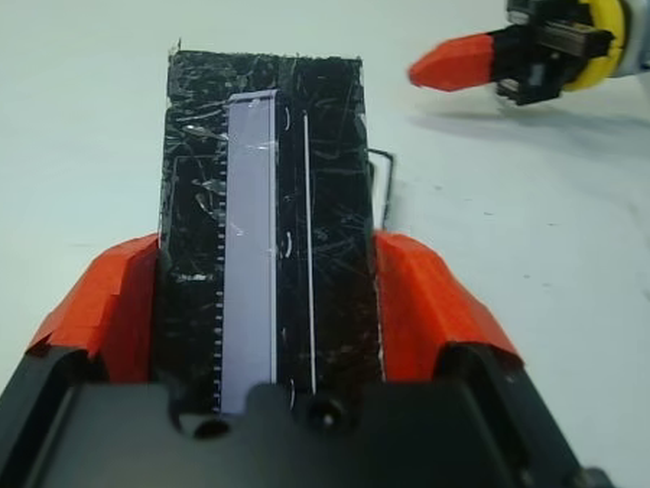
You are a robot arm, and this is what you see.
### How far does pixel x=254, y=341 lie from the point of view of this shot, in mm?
101

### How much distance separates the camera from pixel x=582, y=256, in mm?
254

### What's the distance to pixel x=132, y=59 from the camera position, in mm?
340

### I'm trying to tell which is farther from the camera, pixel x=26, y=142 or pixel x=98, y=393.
pixel x=26, y=142

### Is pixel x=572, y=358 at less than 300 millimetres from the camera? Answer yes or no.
Yes

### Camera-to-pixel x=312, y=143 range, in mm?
125

